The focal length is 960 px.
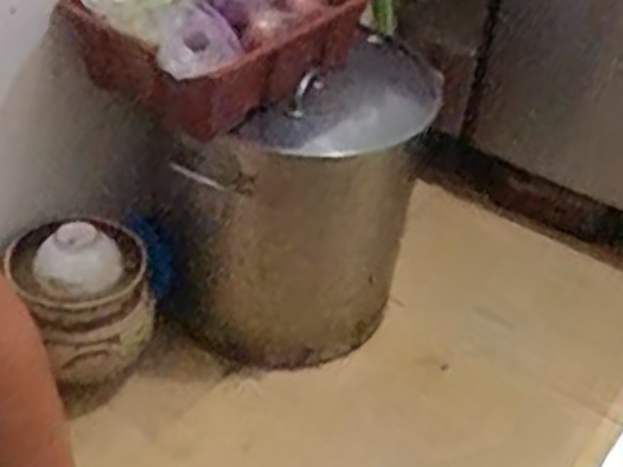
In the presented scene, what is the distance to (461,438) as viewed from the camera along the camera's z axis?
1815 millimetres

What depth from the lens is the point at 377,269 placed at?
1.789m

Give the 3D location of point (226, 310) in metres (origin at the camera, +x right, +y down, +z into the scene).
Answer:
(-0.154, 0.139, 1.741)

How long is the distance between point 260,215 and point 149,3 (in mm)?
422

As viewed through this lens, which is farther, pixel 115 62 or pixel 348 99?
pixel 348 99

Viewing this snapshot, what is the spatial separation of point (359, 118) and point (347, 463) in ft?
2.010

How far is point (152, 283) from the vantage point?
1699mm

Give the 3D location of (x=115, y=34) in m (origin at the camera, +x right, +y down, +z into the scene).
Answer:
(-0.286, -0.289, 1.385)

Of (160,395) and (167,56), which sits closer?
(167,56)

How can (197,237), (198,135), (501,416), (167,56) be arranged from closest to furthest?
(167,56) < (198,135) < (197,237) < (501,416)

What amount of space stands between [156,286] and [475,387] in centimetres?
65.0

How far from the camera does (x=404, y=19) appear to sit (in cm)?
199.5

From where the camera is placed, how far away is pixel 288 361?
6.011 ft

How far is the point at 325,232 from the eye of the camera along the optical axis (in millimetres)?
1687

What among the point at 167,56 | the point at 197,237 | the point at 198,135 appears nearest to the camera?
the point at 167,56

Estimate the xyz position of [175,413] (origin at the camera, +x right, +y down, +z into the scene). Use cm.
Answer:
(-24.1, 31.9, 170.6)

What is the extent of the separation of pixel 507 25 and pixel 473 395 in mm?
707

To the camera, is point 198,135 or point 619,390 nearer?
point 198,135

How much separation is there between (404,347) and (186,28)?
2.805 ft

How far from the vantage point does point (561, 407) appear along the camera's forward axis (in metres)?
1.794

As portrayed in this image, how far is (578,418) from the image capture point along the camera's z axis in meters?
1.777

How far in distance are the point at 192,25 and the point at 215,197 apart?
30.7 cm

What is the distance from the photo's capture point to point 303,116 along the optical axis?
5.124 ft
